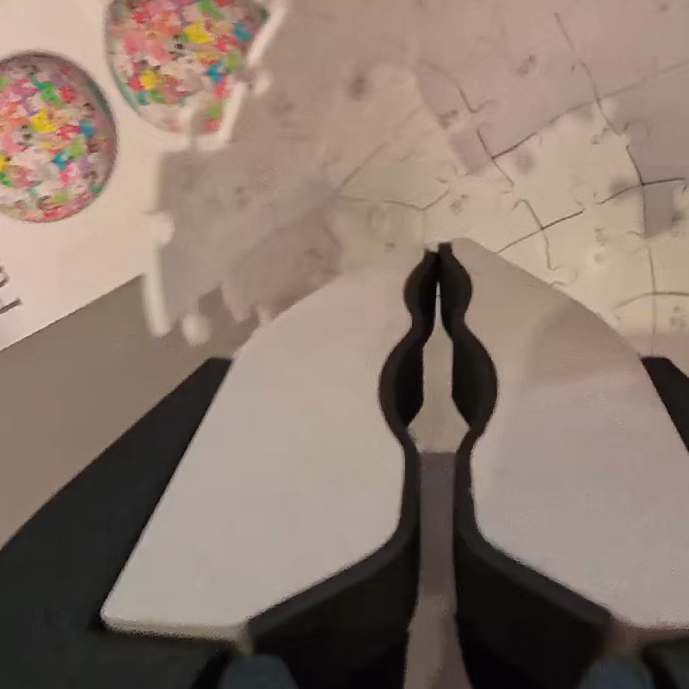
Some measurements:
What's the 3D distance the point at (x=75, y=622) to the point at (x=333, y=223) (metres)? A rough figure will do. 0.09m
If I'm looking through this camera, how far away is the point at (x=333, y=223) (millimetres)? 145mm
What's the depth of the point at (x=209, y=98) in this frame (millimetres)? 189mm
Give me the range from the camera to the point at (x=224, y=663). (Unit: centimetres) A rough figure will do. 7cm
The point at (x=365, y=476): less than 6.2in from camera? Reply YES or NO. YES
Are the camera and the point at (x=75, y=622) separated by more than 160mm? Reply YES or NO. NO
